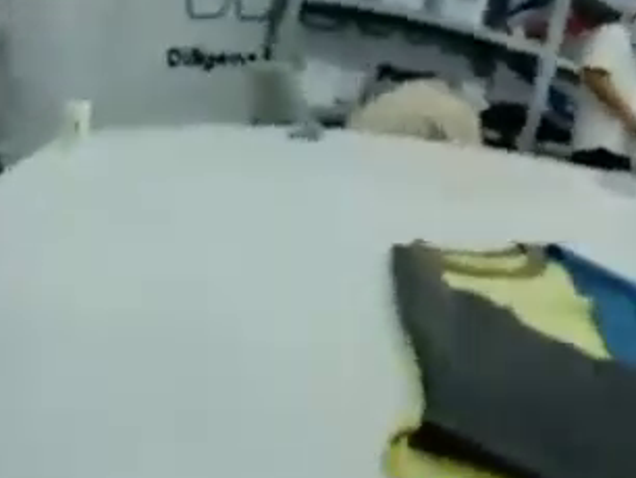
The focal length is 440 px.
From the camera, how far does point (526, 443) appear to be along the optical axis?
6.46 inches

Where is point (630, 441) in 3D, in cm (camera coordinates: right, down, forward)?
(15.2, 10.0, 16.2)

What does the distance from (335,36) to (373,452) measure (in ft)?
8.821

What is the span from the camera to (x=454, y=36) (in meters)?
2.675

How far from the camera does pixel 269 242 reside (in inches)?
14.60

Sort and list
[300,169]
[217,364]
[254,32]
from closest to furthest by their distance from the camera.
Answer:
[217,364] → [300,169] → [254,32]

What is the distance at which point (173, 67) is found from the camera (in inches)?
92.51

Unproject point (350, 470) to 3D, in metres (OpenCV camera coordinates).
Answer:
(0.009, 0.092, 0.161)

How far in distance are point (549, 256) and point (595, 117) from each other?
1568 millimetres

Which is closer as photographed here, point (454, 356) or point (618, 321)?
point (454, 356)

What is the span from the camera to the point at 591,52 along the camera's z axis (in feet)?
4.850

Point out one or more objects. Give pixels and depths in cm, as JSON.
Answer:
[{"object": "round white table", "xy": [88, 352], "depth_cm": 21.9}, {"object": "garment", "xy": [610, 414], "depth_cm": 18.3}]

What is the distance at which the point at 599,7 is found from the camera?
2.212m

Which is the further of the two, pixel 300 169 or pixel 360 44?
pixel 360 44

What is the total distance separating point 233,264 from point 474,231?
0.263 metres

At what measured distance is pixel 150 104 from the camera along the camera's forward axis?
2.390m

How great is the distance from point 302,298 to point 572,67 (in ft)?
8.937

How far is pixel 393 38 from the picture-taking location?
2.599 metres
